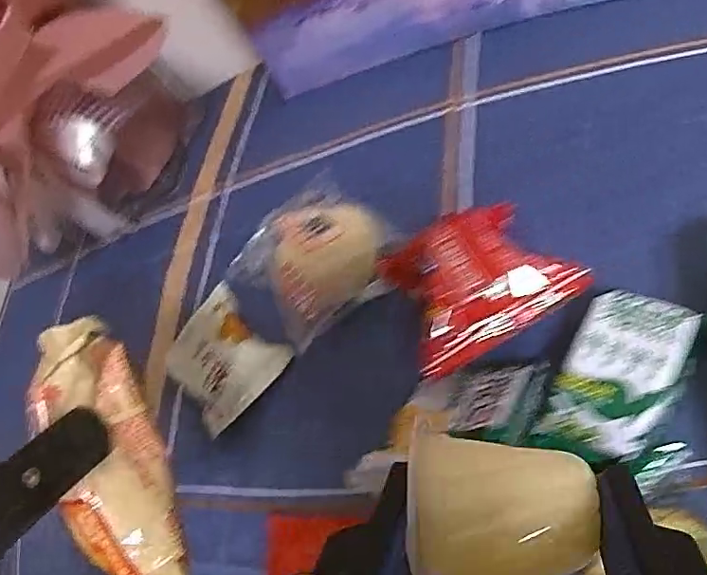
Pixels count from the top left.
- The surface at [273, 228] is how far from the camera? Report lengths in inches.
- 12.0 inches
- i need the depth for the surface at [284, 273]
Report lengths in inches.
- 11.5 inches
- Give an estimate of the distance between the surface at [256, 506] and the surface at [284, 273]. Report lengths in inches.
- 4.9 inches
- Has the surface at [210, 225] got more than 30 inches of space between it and the camera? (Y/N)
- N
